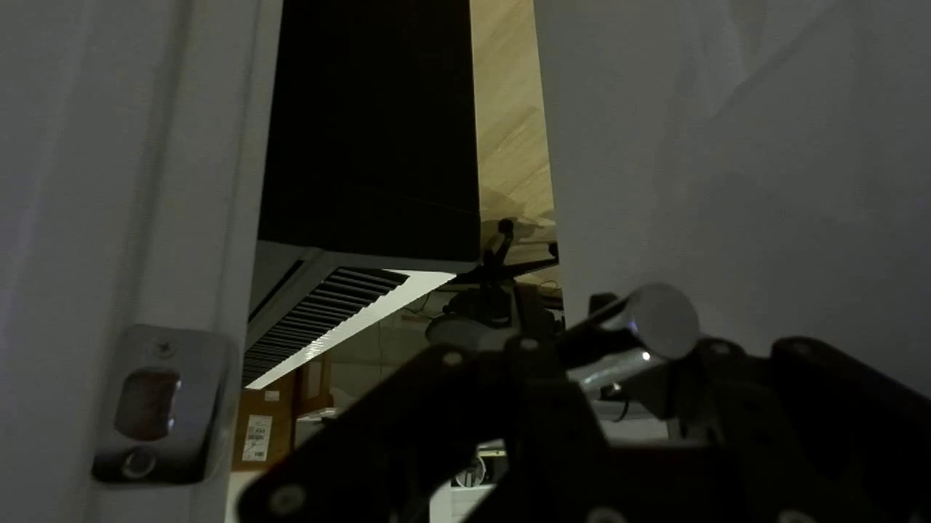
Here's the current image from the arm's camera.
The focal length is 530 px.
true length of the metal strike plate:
0.056m
